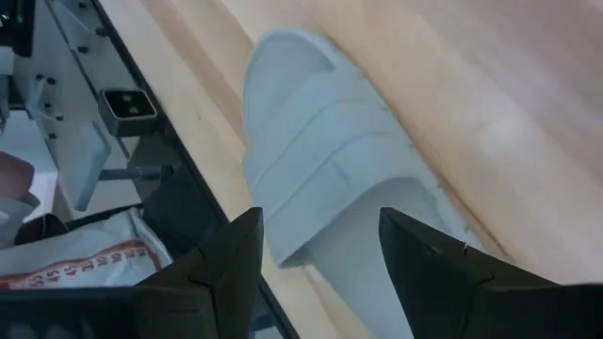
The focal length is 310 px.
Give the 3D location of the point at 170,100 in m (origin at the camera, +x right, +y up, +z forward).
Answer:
(-0.140, 0.072, 0.330)

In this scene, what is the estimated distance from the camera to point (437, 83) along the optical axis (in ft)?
0.545

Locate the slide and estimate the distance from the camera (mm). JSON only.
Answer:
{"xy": [320, 161], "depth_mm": 156}

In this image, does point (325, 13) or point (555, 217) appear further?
point (325, 13)

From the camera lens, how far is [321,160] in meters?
0.155

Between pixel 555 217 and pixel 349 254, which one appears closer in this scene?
pixel 555 217

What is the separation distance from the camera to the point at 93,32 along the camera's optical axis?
2.449 m

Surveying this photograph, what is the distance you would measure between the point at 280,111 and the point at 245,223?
99 mm

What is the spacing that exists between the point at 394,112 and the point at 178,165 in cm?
24.7

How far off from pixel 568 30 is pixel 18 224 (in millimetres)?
860

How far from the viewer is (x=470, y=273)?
61mm

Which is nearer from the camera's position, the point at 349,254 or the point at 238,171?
the point at 349,254

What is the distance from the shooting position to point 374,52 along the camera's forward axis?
0.607 ft

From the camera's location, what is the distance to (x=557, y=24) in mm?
133

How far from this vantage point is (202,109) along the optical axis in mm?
297

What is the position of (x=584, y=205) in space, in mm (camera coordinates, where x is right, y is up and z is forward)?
(127, -17, 136)

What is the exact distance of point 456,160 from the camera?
0.166 meters

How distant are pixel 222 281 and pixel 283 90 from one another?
149 millimetres
